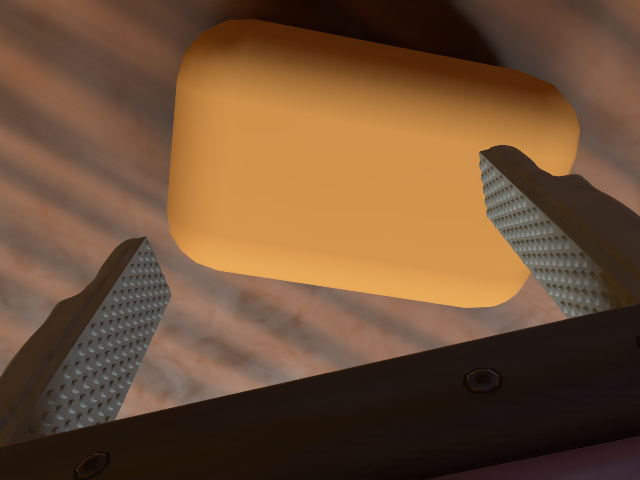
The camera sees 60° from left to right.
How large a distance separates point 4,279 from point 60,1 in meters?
0.198

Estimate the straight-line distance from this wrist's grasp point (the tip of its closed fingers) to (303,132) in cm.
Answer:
9.8

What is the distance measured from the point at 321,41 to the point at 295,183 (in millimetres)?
71

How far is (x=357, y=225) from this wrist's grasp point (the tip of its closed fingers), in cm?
10.8

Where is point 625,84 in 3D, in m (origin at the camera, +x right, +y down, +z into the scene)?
(0.194, -0.099, 0.354)

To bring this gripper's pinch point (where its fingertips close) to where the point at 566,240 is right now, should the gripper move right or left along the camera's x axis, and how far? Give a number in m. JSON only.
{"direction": "right", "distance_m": 0.052}

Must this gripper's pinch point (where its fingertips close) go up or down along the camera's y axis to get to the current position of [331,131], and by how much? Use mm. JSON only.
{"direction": "up", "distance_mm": 48}

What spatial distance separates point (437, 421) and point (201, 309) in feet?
1.205

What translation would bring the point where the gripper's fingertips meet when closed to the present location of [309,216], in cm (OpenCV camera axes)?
(-0.5, -0.8, 10.4)

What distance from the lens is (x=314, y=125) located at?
27.0cm

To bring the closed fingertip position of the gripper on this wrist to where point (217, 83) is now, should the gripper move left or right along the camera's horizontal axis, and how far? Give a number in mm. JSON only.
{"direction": "left", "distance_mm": 48}

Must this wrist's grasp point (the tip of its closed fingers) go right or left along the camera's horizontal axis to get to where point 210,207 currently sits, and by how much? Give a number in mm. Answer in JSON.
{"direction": "left", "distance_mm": 56}

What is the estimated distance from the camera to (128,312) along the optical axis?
159mm

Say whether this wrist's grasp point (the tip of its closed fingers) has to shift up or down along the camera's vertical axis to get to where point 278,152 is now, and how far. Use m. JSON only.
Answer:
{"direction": "up", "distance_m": 0.039}

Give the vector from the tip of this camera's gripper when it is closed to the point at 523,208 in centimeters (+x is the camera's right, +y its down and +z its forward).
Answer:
(5.3, -0.4, -4.4)

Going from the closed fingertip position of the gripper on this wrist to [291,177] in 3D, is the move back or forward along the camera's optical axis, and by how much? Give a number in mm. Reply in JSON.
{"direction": "forward", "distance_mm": 95}

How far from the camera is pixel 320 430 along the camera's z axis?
0.067m

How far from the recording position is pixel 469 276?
0.306 m

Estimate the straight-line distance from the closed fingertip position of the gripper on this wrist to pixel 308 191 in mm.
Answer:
100

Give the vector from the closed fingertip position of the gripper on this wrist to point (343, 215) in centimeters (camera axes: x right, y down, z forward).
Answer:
(1.3, -0.8, 10.4)
